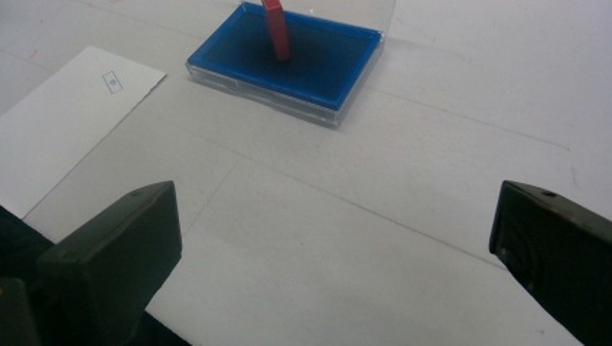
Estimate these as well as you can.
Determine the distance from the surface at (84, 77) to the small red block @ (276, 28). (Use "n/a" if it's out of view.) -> 18.9cm
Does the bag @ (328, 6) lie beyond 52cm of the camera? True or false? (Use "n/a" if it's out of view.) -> n/a
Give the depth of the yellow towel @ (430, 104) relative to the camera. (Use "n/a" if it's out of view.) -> n/a
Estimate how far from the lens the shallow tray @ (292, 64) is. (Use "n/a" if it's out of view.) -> 23.6cm
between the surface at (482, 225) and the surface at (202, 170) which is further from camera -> the surface at (202, 170)
